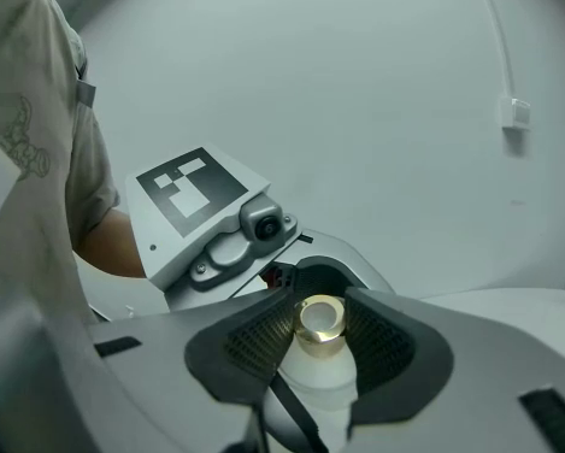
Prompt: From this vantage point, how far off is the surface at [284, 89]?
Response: The camera is 34.5 cm from the surface at [284, 89].

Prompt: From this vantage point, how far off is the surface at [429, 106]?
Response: The camera is 27.3 cm from the surface at [429, 106].

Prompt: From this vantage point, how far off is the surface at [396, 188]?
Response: The camera is 36.5 cm from the surface at [396, 188].

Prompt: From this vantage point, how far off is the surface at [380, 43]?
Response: The camera is 24.8 cm from the surface at [380, 43].

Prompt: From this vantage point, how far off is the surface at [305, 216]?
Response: The camera is 44.6 cm from the surface at [305, 216].

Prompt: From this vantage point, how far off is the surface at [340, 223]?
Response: The camera is 43.2 cm from the surface at [340, 223].

